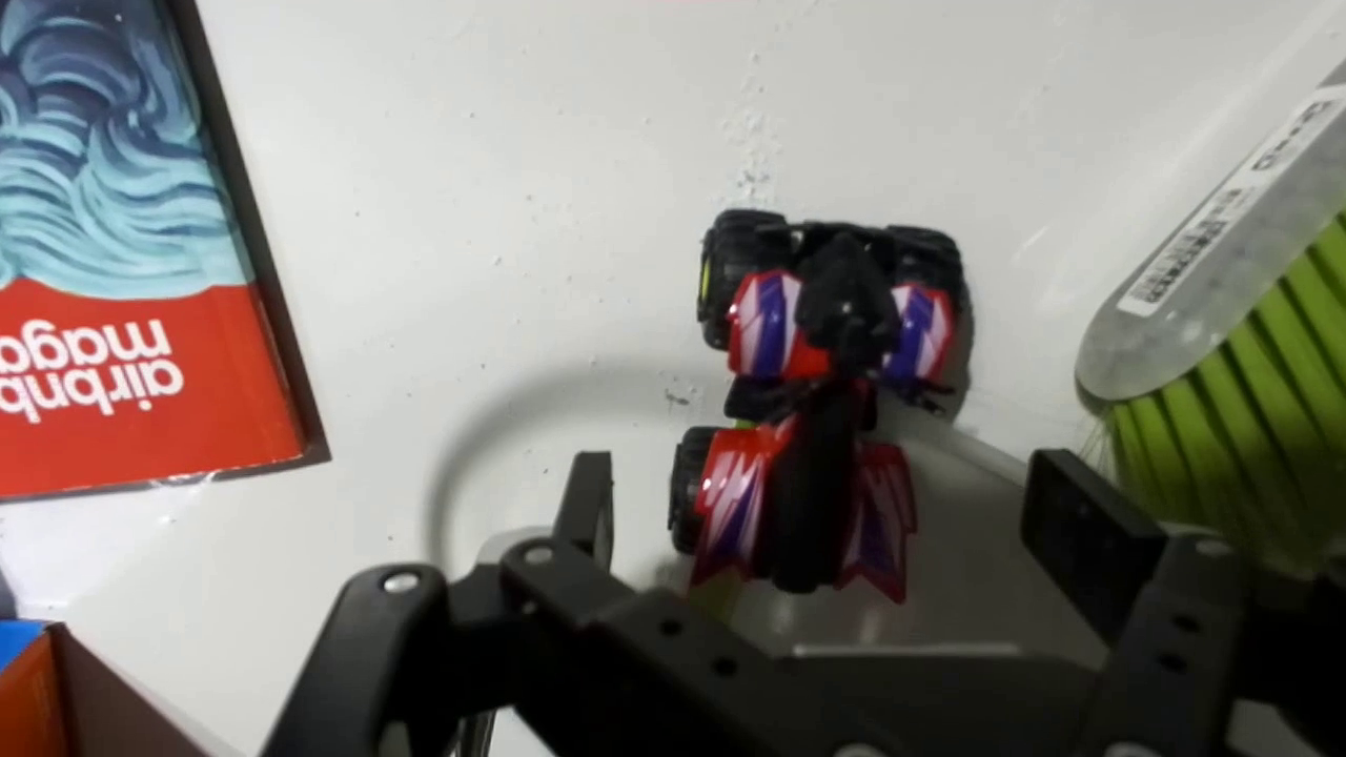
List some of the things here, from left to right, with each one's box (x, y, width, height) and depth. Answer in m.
1. orange blue box: [0, 620, 70, 137]; 0.200 m
2. red toy atv: [668, 210, 297, 392]; 0.141 m
3. green bristle brush: [1076, 65, 270, 511]; 0.154 m

